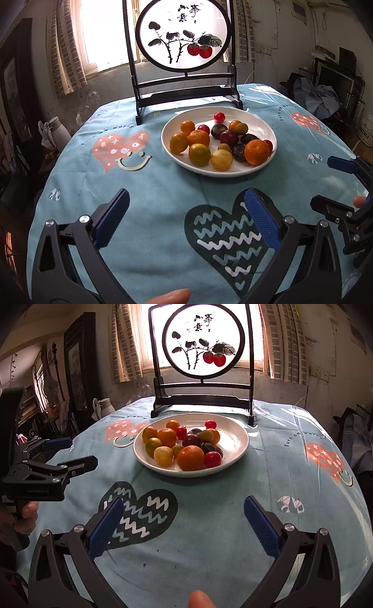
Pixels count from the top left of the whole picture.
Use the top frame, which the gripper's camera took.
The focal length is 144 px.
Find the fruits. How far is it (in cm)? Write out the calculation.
Location: (199, 138)
Endpoints: (188, 137), (209, 138)
Size in the image = √((209 − 188)² + (138 − 137)²) = 21 px
True size ≈ 4.4 cm
Distance = focal length × true size / size in the image = 144 × 4.4 / 21 = 30.2 cm
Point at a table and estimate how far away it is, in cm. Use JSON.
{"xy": [163, 187], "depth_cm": 24.0}
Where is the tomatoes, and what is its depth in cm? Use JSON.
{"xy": [219, 117], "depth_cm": 37.0}
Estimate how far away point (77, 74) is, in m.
0.717
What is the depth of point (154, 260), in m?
0.145
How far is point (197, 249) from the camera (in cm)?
15.6
